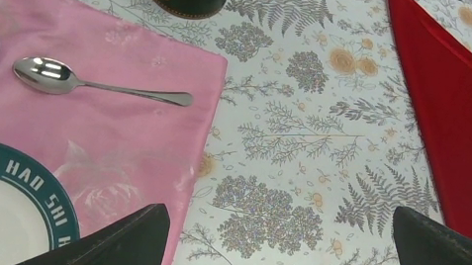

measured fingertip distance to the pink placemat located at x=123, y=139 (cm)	29.8
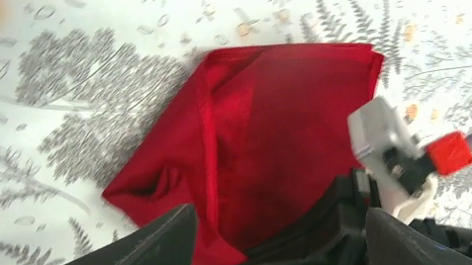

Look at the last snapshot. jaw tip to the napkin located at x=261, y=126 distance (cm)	14.3
